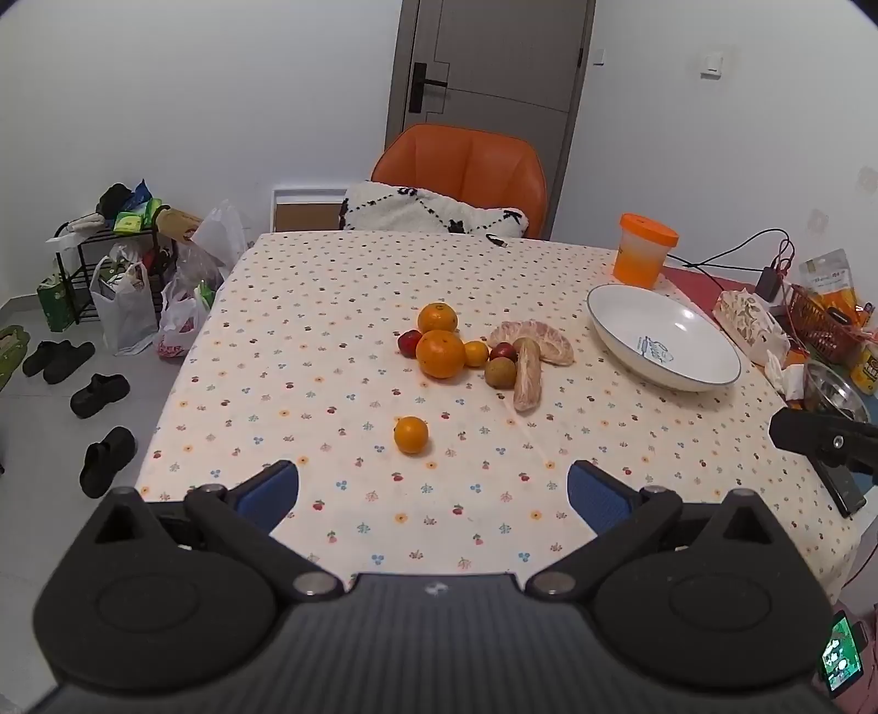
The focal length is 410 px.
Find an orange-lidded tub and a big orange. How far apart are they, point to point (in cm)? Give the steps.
Orange-lidded tub: at (645, 244), depth ≈ 55.6 cm
Big orange: at (440, 353), depth ≈ 33.8 cm
Difference in the image plane ≈ 36.8 cm
Depth difference = 55.6 - 33.8 = 21.8 cm
Total distance = √(difference in the image plane² + depth difference²) = √(36.8² + 21.8²) = 42.8 cm
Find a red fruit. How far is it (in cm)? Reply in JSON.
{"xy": [406, 343], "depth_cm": 36.7}
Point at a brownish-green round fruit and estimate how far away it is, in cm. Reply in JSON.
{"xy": [498, 370], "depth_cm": 34.7}
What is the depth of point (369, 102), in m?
1.461
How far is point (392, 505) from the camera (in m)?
0.249
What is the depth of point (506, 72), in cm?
145.3
